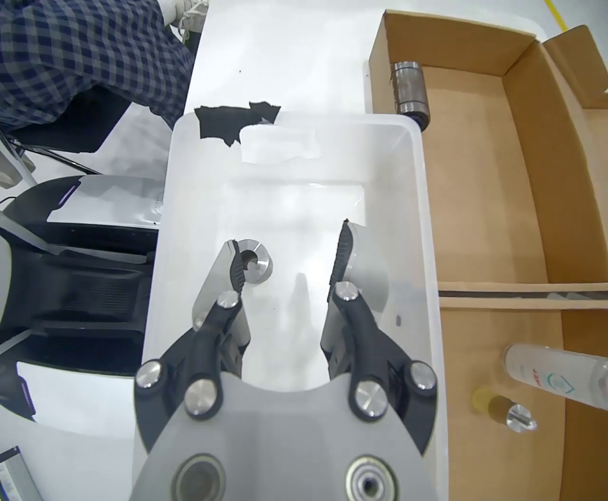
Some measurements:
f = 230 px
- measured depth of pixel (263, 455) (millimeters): 48
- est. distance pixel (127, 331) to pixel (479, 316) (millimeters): 688
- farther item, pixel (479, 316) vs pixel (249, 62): pixel (249, 62)
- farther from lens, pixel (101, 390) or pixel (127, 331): pixel (127, 331)
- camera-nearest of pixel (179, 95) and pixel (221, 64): pixel (221, 64)
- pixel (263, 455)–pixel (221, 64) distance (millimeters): 413
